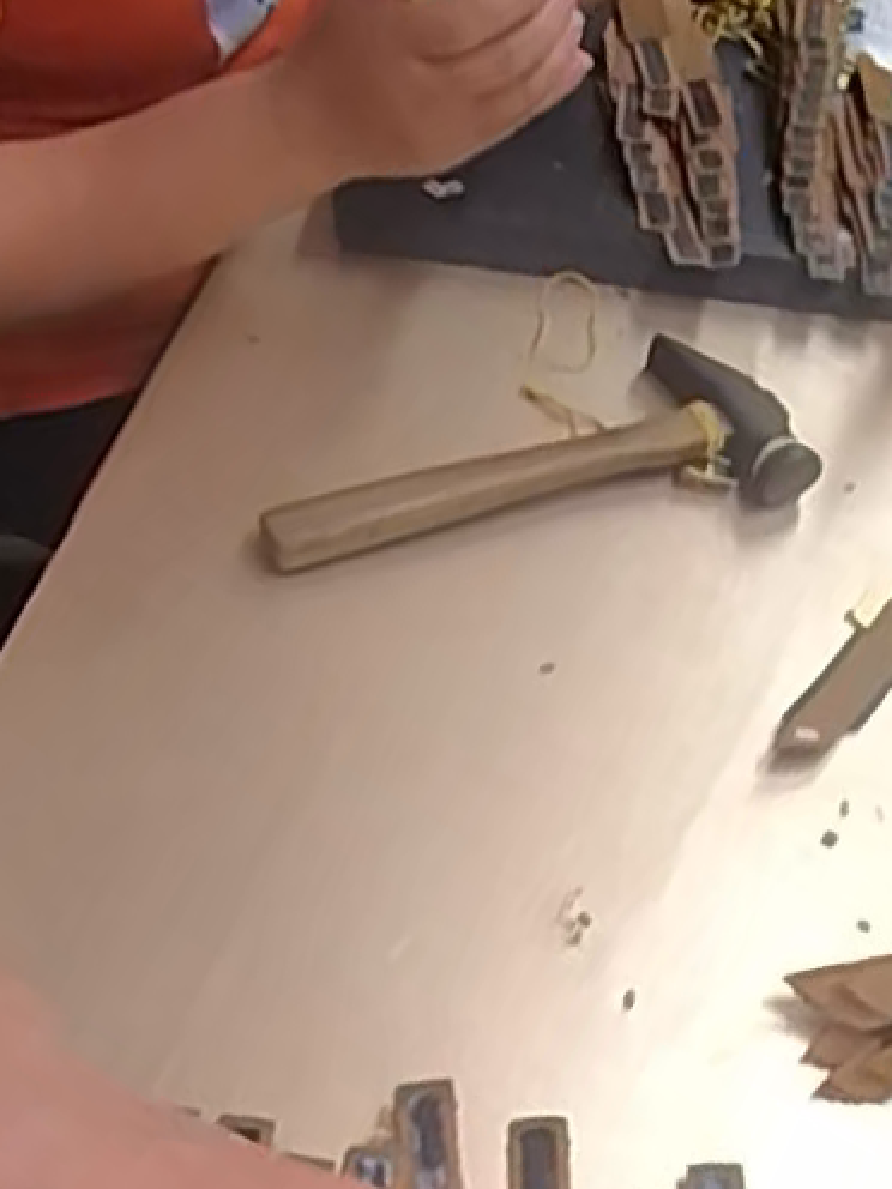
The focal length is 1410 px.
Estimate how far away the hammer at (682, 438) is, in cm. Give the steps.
Opposite edges: (260, 528), (820, 455)
True span parallel to the image plane ~ 22.9 cm
Apparent span = sqrt((820 - 260)**2 + (528 - 455)**2) = 565 px
Depth = focal length * true span / apparent span = 1410 * 22.9 / 565 = 57.1 cm
